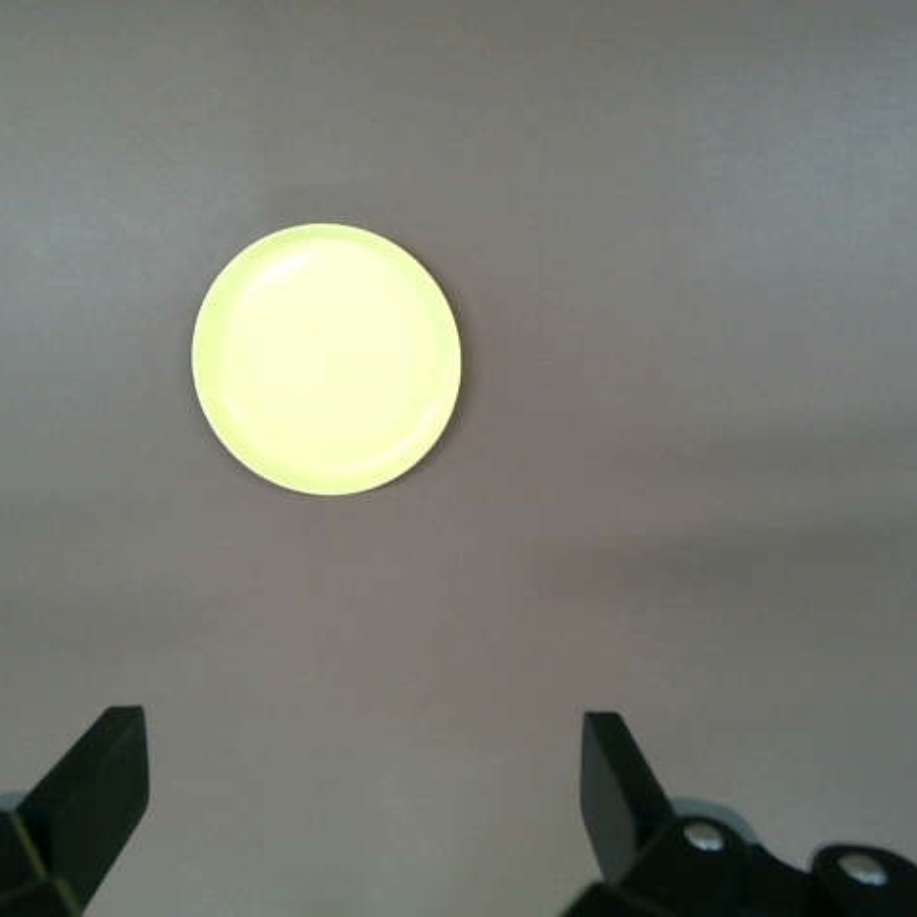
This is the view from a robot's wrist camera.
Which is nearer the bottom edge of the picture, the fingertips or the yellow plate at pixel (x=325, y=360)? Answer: The fingertips
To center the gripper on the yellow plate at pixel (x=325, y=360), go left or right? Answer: Left
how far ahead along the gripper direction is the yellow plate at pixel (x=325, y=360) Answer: 0.368 meters
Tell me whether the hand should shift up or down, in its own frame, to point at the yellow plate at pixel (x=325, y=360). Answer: Up
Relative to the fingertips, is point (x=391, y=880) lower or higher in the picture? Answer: Lower
